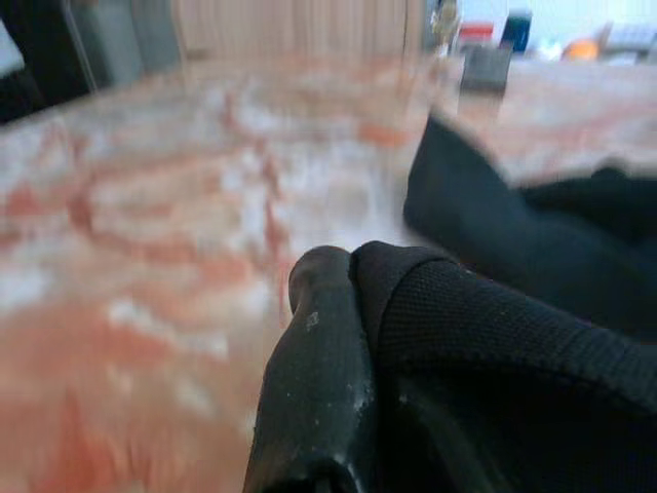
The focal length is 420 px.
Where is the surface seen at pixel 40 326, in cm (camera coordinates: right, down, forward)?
(-13.6, 3.7, 19.5)

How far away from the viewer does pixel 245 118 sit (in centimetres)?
43.9

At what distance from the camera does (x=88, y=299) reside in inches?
8.25

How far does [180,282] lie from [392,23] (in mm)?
894

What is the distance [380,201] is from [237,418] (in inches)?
6.82

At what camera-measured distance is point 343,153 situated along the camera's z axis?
35.8cm

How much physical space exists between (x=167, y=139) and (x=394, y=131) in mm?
213

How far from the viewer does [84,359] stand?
17.9 cm

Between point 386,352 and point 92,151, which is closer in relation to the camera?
point 386,352

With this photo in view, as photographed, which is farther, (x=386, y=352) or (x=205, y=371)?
(x=205, y=371)

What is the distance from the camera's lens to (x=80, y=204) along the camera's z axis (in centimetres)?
28.6

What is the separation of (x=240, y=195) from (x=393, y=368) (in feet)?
0.81

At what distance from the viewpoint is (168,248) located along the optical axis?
9.59 inches

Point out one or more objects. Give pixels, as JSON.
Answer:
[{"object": "black knit cloth", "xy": [493, 359]}]

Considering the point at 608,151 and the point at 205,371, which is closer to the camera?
the point at 205,371

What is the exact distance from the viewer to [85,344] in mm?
186

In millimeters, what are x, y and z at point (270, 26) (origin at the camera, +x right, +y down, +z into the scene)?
(-145, -509, 971)

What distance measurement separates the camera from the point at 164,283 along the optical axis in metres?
0.22
